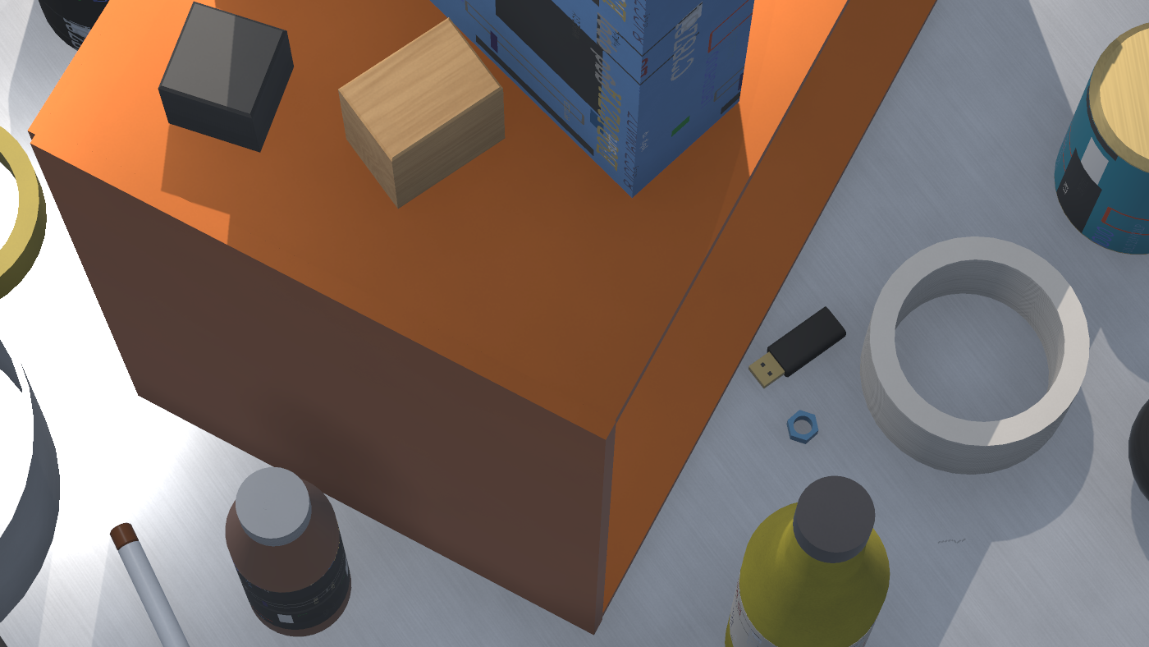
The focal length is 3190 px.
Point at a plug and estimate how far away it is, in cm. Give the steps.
Pixel: (798, 347)
Edges: (755, 378), (836, 320)
Apparent span = √((836 - 755)² + (378 - 320)²) = 100 px
Physical span ≈ 4.6 cm
Depth = focal length × physical span / apparent span = 3190 × 4.6 / 100 = 146.7 cm
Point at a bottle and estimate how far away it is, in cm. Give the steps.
Pixel: (288, 552)
Edges: (236, 570), (339, 532)
Apparent span = √((339 - 236)² + (570 - 532)²) = 110 px
Physical span ≈ 4.5 cm
Depth = focal length × physical span / apparent span = 3190 × 4.5 / 110 = 130.5 cm
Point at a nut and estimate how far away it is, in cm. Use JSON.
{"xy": [803, 417], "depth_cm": 145.6}
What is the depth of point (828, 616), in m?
1.271
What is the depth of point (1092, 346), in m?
1.472
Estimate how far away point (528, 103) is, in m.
1.164
